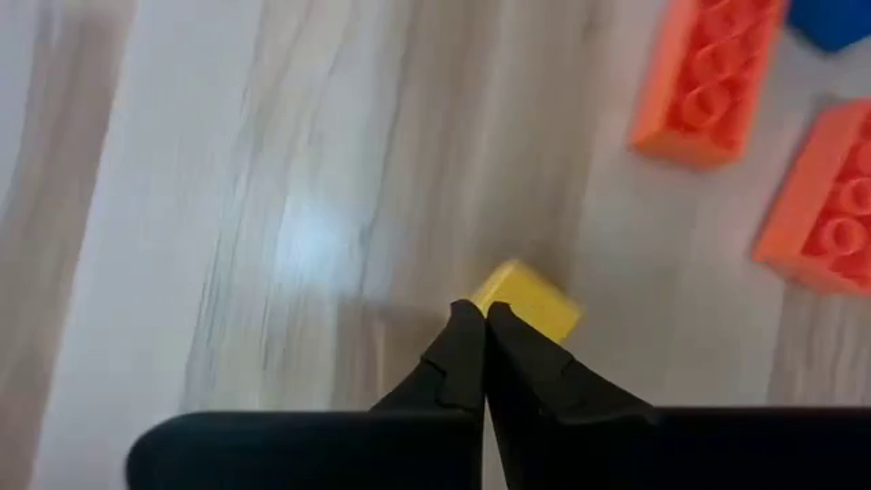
If the end effector travels 3cm straight along where it's pointed, does it stop short of the orange rectangular plastic block at [712, 56]? Yep.
If the end effector travels 12cm straight along where it's pointed, does it stop short of the blue rectangular plastic block at [845, 26]? Nope.
If the end effector travels 7cm straight along where it's pointed, does it stop short of the small yellow block at [515, 286]? Nope.
what correction lines the end effector up with the blue rectangular plastic block at [845, 26]? horizontal and vertical
Answer in a sentence. That's 13.9cm to the right and 7.7cm up.
Where does the orange rectangular plastic block at [712, 56] sit, left or right, with respect to the gripper? Tell me briefly. Should be right.
How far left or right of the fingertips is the small yellow block at [515, 286]? Tell me briefly. Approximately 1.4cm to the right.
